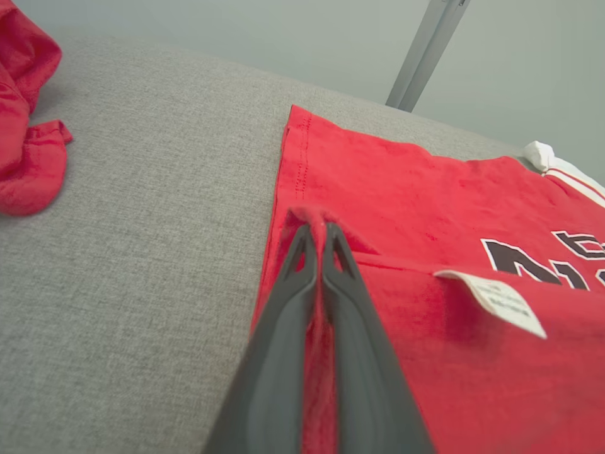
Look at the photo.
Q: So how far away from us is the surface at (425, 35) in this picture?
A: That's 57.0cm.
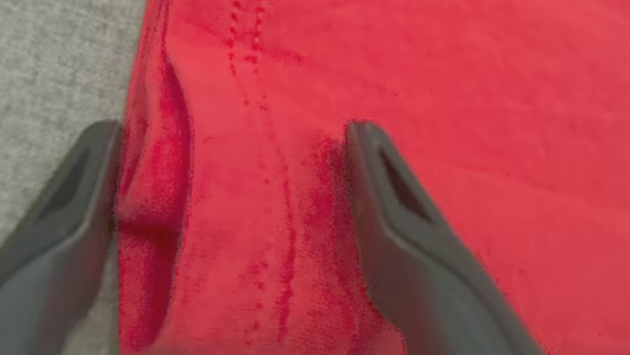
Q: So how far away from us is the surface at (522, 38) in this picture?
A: That's 14.0cm.
